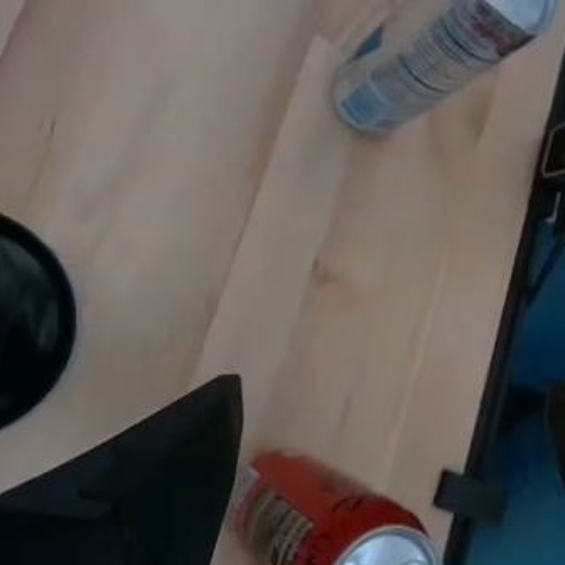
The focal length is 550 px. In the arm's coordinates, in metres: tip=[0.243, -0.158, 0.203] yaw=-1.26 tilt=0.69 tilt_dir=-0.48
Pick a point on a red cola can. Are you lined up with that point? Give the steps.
Red cola can: at (336, 542)
Spot straight below the gripper: (177, 385)
Gap right in the image ≈ 0.034 m
Gap up in the image ≈ -0.057 m
Image right, in the arm's axes = (cos(yaw), sin(yaw)) = (cos(-1.26), sin(-1.26)) = (0.306, -0.952)
Image up, in the arm's axes = (-sin(yaw), cos(yaw)) = (0.952, 0.306)
Move = gap right × image right + gap up × image up = 0.034 × (0.306, -0.952) + (-0.057) × (0.952, 0.306) = (-0.044, -0.050) m
Target = tip + move = (0.243, -0.158) + (-0.044, -0.050) = (0.199, -0.208) m
Distance to move = √((-0.044)² + (-0.050)²) = 0.067 m
Lined up (within 0.02 m)? 0.067 ≥ 0.02, so no
